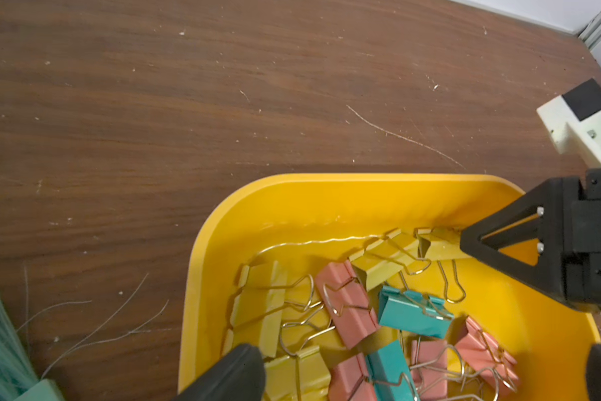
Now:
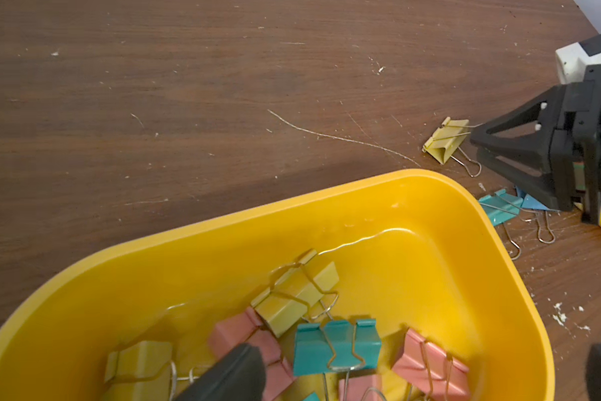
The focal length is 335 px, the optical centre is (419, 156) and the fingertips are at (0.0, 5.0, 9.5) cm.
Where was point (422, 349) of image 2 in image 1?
[481, 334]
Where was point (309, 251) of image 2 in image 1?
[395, 229]
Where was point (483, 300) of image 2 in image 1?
[532, 308]
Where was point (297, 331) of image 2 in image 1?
[382, 291]
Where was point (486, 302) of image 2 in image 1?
[534, 310]
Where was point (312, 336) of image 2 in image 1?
[396, 296]
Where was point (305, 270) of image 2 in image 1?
[392, 242]
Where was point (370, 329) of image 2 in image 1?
[440, 306]
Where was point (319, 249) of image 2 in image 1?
[403, 229]
